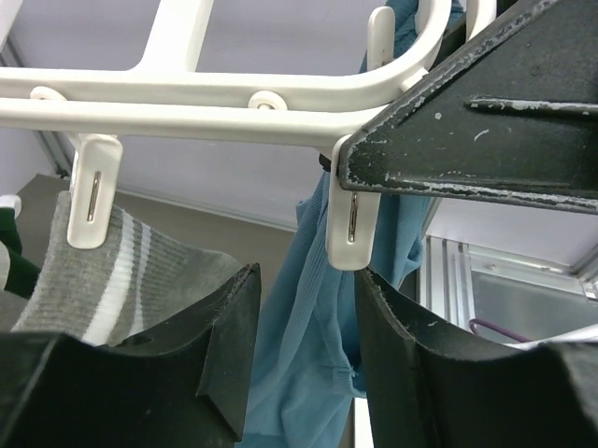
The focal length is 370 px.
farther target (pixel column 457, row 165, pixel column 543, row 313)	pixel column 543, row 313
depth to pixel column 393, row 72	10cm
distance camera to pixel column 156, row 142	65cm
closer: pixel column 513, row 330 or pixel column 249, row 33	pixel column 249, row 33
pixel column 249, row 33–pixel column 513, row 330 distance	59cm
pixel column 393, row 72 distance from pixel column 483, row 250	65cm
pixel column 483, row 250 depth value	67cm
